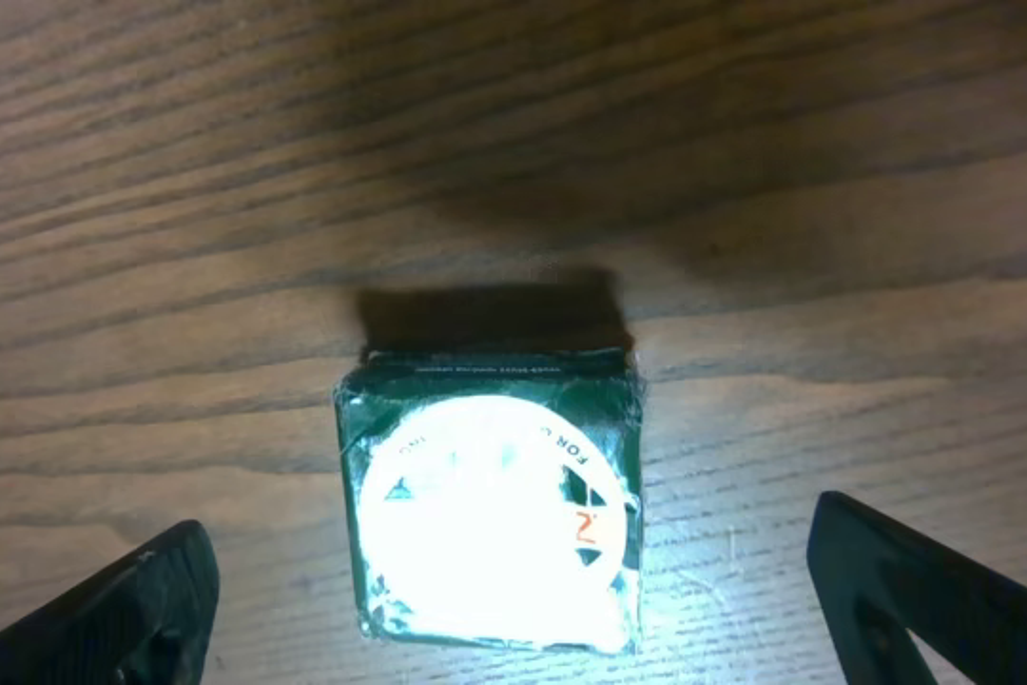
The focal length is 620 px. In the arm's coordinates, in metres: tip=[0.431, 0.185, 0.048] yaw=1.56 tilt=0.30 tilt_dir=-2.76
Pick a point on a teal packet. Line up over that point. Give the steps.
Teal packet: at (491, 469)
Spot straight below the gripper: (513, 491)
Error right in the image ≈ -0.005 m
Error up in the image ≈ 0.004 m
Image right, in the arm's axes = (cos(yaw), sin(yaw)) = (cos(1.56), sin(1.56)) = (0.011, 1.000)
Image up, in the arm's axes = (-sin(yaw), cos(yaw)) = (-1.000, 0.011)
Move = error right · image right + error up · image up = -0.005 · (0.011, 1.000) + 0.004 · (-1.000, 0.011) = (-0.004, -0.005) m
Target = tip + move = (0.431, 0.185) + (-0.004, -0.005) = (0.427, 0.180) m
Length of the move = √((-0.004)² + (-0.005)²) = 0.006 m
Lined up already (within 0.02 m)? 0.006 < 0.02, so yes
